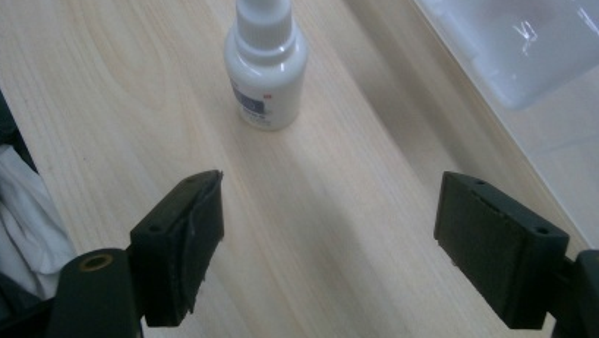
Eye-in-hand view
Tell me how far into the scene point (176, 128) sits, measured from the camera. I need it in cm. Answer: 15.6
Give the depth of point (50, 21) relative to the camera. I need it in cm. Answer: 16.2
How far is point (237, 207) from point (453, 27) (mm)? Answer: 116
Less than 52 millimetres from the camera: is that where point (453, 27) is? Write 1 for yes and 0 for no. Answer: 0
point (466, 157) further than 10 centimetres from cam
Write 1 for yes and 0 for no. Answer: 1
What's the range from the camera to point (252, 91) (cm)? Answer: 11.5
